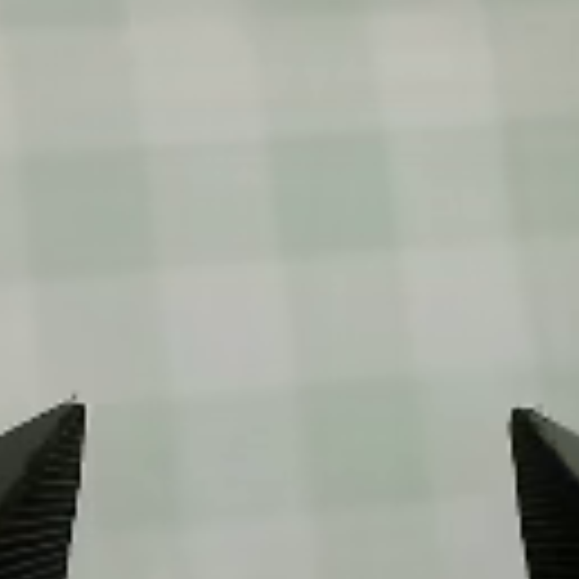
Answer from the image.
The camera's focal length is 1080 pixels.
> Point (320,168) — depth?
Point (320,168) has a depth from the camera of 35.1 centimeters.
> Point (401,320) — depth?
Point (401,320) has a depth from the camera of 34.8 centimeters.
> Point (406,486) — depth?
Point (406,486) has a depth from the camera of 34.2 centimeters.
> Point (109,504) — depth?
Point (109,504) has a depth from the camera of 33.5 centimeters.
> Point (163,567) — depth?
Point (163,567) has a depth from the camera of 33.4 centimeters.
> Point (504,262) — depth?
Point (504,262) has a depth from the camera of 35.2 centimeters.
